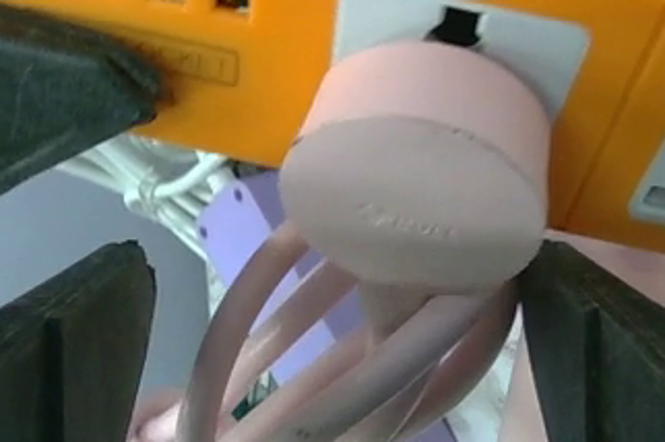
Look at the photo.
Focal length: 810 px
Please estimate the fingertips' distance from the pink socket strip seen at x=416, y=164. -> 51 millimeters
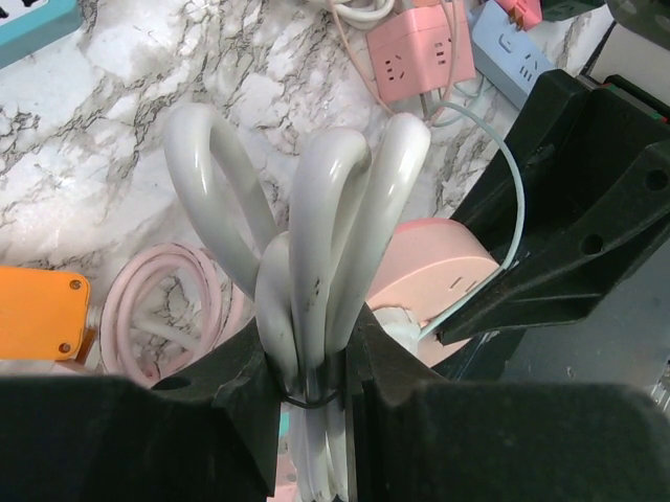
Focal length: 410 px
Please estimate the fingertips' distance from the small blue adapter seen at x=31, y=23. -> 223 millimeters
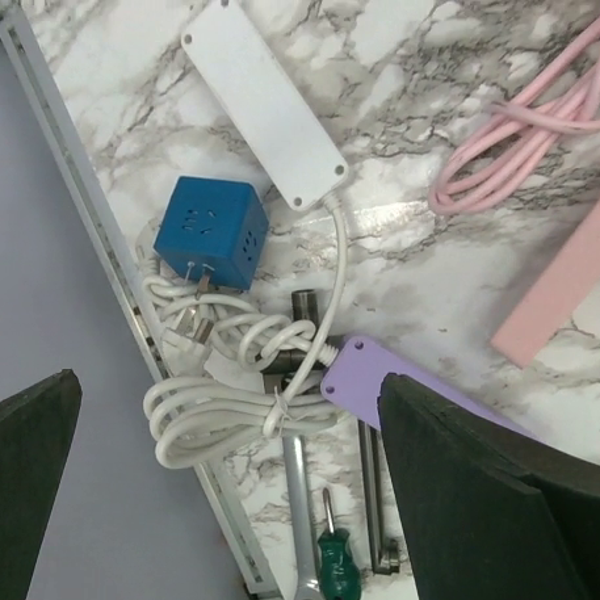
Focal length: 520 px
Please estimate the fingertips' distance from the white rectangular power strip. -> 279 millimeters
